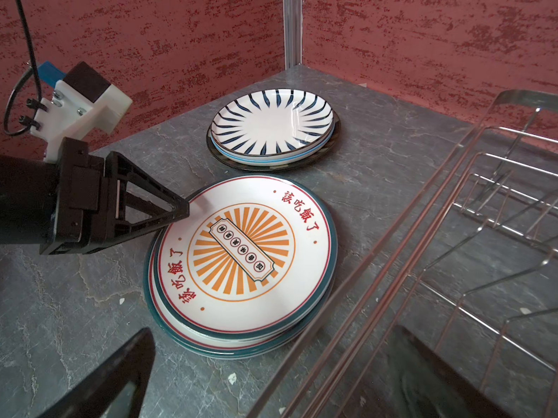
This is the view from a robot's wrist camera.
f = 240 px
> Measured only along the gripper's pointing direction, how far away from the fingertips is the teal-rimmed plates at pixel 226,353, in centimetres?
Approx. 5.6 centimetres
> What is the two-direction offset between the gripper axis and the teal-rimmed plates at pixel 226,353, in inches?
Left by 1.2 inches, down by 3.6 inches
